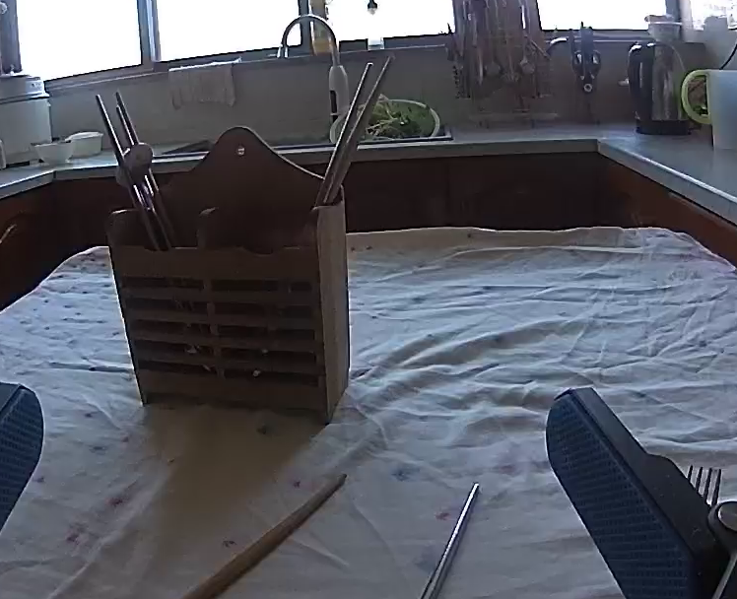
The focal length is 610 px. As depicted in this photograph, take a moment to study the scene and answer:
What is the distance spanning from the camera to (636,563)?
8.1 centimetres

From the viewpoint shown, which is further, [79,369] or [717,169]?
[717,169]

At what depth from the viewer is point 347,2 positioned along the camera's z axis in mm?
1935

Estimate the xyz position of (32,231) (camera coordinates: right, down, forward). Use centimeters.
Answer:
(-89.1, -16.3, 143.2)

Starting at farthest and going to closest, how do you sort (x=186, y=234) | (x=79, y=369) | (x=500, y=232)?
(x=500, y=232)
(x=79, y=369)
(x=186, y=234)

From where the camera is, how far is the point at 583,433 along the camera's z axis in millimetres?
101

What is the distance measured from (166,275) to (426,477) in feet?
0.675

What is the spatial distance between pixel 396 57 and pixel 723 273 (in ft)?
4.920

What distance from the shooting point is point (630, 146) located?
3.794 feet

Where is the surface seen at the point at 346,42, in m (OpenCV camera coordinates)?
(-0.063, -0.866, 1.933)

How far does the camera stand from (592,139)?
1.321 meters

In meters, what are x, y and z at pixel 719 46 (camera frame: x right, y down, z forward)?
(1.146, -0.739, 1.573)

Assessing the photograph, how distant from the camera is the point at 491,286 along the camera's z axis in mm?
610

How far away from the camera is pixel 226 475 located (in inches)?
13.22

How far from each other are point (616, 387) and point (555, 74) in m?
1.482

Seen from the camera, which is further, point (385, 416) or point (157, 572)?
point (385, 416)

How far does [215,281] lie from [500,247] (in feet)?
1.308

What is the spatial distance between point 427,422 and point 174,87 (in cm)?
187.1

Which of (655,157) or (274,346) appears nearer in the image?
(274,346)

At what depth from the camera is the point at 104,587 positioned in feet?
0.801

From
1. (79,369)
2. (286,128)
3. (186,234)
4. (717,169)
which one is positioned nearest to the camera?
(186,234)

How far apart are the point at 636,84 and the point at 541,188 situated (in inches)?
14.33

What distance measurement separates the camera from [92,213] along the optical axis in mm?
1526
